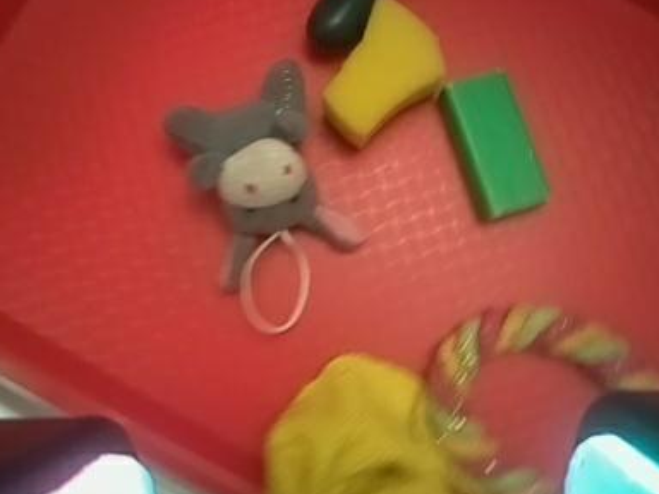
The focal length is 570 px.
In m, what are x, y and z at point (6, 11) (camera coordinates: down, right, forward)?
(-0.110, -0.151, 0.255)

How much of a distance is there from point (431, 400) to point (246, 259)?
0.095 metres

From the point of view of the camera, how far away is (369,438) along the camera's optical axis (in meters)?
0.206

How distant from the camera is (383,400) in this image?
0.227 m

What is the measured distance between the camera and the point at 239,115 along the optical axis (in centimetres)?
22.3

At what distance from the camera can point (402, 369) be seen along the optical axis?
23.8cm

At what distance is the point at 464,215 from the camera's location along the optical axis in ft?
0.814

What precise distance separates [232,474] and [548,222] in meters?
0.172

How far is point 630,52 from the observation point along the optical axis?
259 mm

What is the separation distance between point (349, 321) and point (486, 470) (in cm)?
8.1

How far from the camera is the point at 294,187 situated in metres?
0.215

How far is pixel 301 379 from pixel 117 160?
125 millimetres

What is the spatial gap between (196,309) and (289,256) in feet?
0.149

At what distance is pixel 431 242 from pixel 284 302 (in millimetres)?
69

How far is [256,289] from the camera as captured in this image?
0.243 metres

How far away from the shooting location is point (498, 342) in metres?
0.229

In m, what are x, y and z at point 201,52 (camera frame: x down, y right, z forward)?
(-0.089, -0.058, 0.256)

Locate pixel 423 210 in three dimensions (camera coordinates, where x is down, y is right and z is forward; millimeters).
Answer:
(-16, 41, 248)
